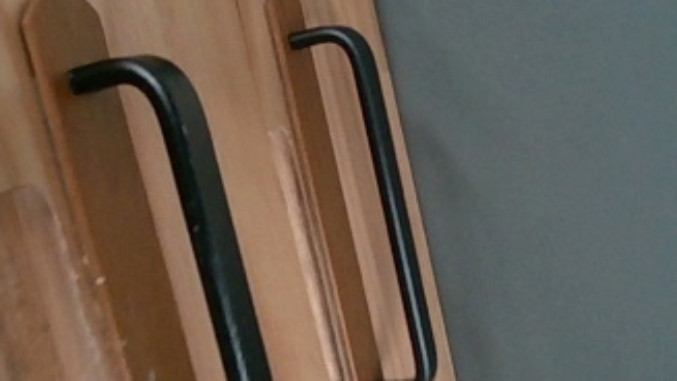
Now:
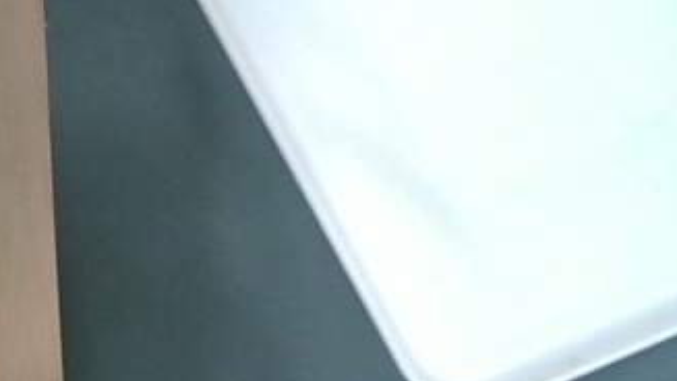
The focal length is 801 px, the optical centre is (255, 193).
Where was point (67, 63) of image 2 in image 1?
[531, 22]
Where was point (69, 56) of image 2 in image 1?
[533, 16]
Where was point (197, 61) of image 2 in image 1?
out of view
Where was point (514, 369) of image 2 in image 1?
out of view
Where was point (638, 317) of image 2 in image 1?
out of view
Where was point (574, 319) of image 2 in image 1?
out of view
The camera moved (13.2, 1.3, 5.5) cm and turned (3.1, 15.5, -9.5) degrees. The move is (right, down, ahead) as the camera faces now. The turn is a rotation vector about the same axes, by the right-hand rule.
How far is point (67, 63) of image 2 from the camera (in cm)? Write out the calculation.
Match in image 1: (531, 22)
Lens distortion: small
Without the rotation = (531, 22) rotated by (-3.1, -15.5, 9.5) degrees = (323, 103)
Shift in x = 323 - 67 = 256 px
Pixels from centre = 323 - 255 = 68 px
Depth = (focal length · move right - pixels from centre · move ahead) / shift = (801 · 13.2 - 68 · 5.5) / 256 = (10573.2 - 374) / 256 = 10199.2 / 256 = 39.8 cm
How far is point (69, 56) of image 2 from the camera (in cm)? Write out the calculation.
Match in image 1: (533, 16)
Lens distortion: small
Without the rotation = (533, 16) rotated by (-3.1, -15.5, 9.5) degrees = (325, 97)
Shift in x = 325 - 69 = 256 px
Pixels from centre = 325 - 255 = 70 px
Depth = (focal length · move right - pixels from centre · move ahead) / shift = (801 · 13.2 - 70 · 5.5) / 256 = (10573.2 - 385) / 256 = 10188.2 / 256 = 39.8 cm
